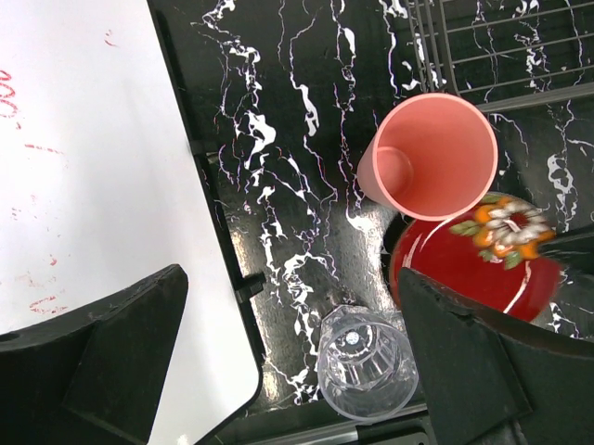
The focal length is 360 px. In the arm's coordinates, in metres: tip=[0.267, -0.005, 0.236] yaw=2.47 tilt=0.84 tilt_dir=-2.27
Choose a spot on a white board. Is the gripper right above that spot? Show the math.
White board: pixel (104, 208)
Spot straight below the gripper: (289, 239)
Error right in the image: about -0.141 m
Error up in the image: about 0.028 m
Image right, in the arm's axes = (cos(yaw), sin(yaw)) = (cos(2.47), sin(2.47)) = (-0.783, 0.622)
Image up, in the arm's axes = (-sin(yaw), cos(yaw)) = (-0.622, -0.783)
Move = error right * image right + error up * image up = -0.141 * (-0.783, 0.622) + 0.028 * (-0.622, -0.783) = (0.093, -0.110) m
Target = tip + move = (0.267, -0.005) + (0.093, -0.110) = (0.360, -0.115) m
Length of the move = sqrt(0.093^2 + (-0.110)^2) = 0.144 m
Lined up (within 0.02 m)? 0.144 >= 0.02, so no
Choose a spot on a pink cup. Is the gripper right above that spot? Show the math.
Pink cup: pixel (428, 166)
Spot straight below the gripper: (289, 239)
Error right in the image: about 0.127 m
Error up in the image: about 0.072 m
Image right, in the arm's axes = (cos(yaw), sin(yaw)) = (cos(2.47), sin(2.47)) = (-0.783, 0.622)
Image up, in the arm's axes = (-sin(yaw), cos(yaw)) = (-0.622, -0.783)
Move = error right * image right + error up * image up = 0.127 * (-0.783, 0.622) + 0.072 * (-0.622, -0.783) = (-0.144, 0.023) m
Target = tip + move = (0.267, -0.005) + (-0.144, 0.023) = (0.123, 0.018) m
Length of the move = sqrt((-0.144)^2 + 0.023^2) = 0.146 m
Lined up (within 0.02 m)? 0.146 >= 0.02, so no
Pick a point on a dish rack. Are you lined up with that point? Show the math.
Dish rack: pixel (473, 45)
Spot straight below the gripper: (289, 239)
Error right in the image: about 0.188 m
Error up in the image: about 0.203 m
Image right, in the arm's axes = (cos(yaw), sin(yaw)) = (cos(2.47), sin(2.47)) = (-0.783, 0.622)
Image up, in the arm's axes = (-sin(yaw), cos(yaw)) = (-0.622, -0.783)
Move = error right * image right + error up * image up = 0.188 * (-0.783, 0.622) + 0.203 * (-0.622, -0.783) = (-0.273, -0.042) m
Target = tip + move = (0.267, -0.005) + (-0.273, -0.042) = (-0.006, -0.047) m
Length of the move = sqrt((-0.273)^2 + (-0.042)^2) = 0.276 m
Lined up (within 0.02 m)? 0.276 >= 0.02, so no
